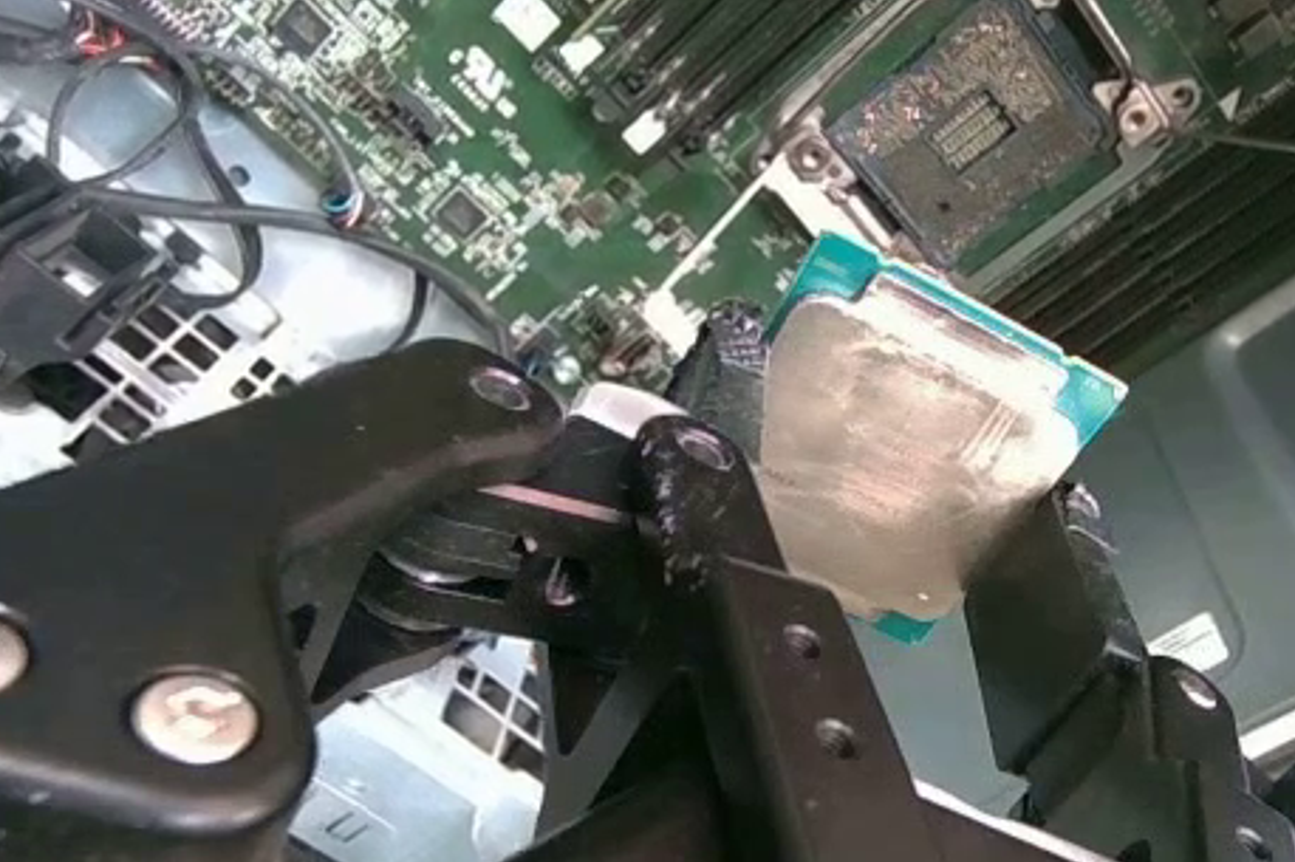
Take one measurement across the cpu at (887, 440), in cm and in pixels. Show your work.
Physical span ≈ 3.8 cm
Edge pixels: (763, 371), (1018, 513)
Apparent span = sqrt((1018 - 763)^2 + (513 - 371)^2) = 292 px
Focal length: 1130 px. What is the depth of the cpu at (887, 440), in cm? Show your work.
Depth = focal length * physical span / apparent span = 1130 * 3.8 / 292 = 14.7 cm
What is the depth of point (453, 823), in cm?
33.5
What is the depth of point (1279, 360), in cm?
30.5
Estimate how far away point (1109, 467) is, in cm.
31.9
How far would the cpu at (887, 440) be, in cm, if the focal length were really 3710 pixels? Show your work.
Depth = focal length * physical span / apparent span = 3710 * 3.8 / 292 = 48.3 cm
